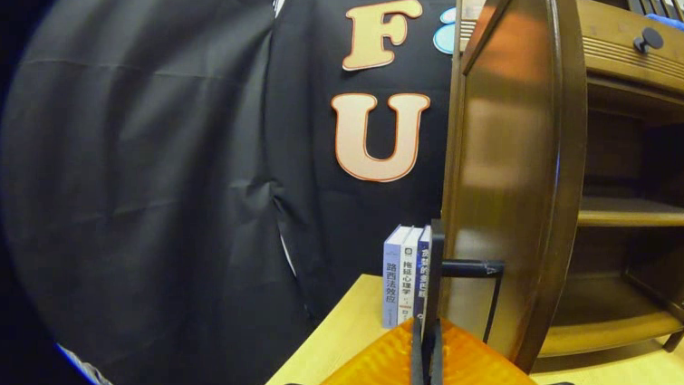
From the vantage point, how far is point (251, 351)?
0.905 m

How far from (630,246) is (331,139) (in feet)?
3.428

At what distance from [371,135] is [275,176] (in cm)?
38.3

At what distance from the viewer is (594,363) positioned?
0.326 meters

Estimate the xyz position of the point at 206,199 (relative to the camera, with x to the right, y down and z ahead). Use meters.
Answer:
(-0.423, 0.029, 0.824)

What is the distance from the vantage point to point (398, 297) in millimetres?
600

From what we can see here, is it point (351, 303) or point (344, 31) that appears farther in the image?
point (344, 31)

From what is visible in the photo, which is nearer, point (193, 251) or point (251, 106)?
point (193, 251)

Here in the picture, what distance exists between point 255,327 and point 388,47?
1.189 m

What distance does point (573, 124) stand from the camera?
0.281ft

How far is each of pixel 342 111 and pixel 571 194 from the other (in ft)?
2.982

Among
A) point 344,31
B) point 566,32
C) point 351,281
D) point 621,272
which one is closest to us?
point 566,32

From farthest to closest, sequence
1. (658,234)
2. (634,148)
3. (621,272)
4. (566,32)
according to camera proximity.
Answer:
(621,272)
(634,148)
(658,234)
(566,32)

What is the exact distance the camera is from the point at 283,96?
39.12 inches

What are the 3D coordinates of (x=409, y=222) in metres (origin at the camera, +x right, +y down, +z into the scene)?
(0.217, 0.111, 0.915)

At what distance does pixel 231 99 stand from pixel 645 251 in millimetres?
1335

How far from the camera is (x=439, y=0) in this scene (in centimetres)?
74.4

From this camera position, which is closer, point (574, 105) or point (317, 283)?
point (574, 105)

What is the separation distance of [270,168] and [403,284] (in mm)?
658

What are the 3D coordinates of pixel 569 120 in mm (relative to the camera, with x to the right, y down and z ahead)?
(89, -33, 86)

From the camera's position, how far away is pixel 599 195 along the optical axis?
1.672ft

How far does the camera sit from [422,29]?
78.0cm

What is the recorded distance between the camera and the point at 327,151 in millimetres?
1003
